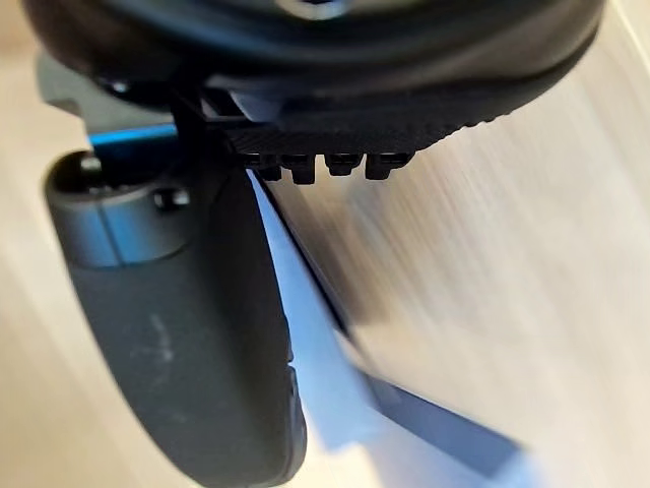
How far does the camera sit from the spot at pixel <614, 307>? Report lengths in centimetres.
12.4
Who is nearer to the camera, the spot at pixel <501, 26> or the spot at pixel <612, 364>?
spot at pixel <501, 26>
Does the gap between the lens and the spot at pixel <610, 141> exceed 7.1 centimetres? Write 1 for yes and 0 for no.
1
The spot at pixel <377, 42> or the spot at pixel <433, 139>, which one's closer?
spot at pixel <377, 42>
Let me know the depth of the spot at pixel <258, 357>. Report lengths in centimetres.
7.6
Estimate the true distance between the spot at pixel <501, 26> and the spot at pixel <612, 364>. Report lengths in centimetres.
16.1
